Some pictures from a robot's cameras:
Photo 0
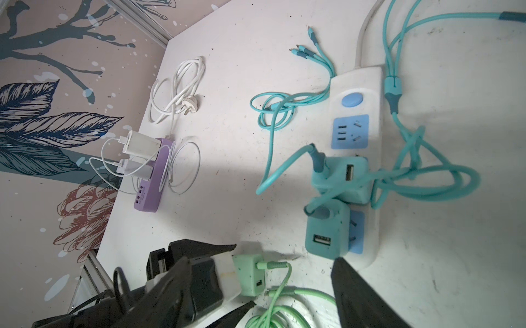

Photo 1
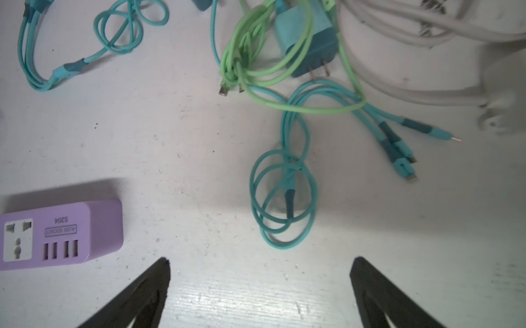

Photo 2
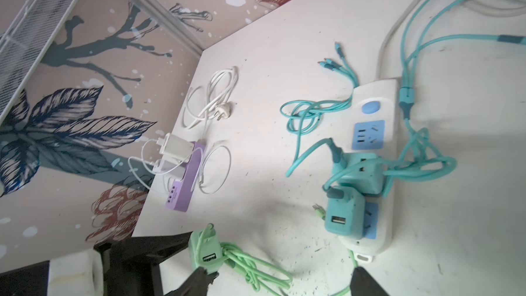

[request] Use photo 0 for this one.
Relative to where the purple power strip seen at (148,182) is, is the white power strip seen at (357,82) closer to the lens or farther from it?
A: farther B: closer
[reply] B
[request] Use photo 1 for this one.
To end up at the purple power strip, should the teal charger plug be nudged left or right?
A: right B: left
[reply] B
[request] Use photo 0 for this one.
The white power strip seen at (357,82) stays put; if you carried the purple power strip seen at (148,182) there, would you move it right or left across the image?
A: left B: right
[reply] B
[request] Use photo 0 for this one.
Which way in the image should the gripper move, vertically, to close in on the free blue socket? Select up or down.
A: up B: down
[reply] A
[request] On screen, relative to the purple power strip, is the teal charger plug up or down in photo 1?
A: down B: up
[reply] B
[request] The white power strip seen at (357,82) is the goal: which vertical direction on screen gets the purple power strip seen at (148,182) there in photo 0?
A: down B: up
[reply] B
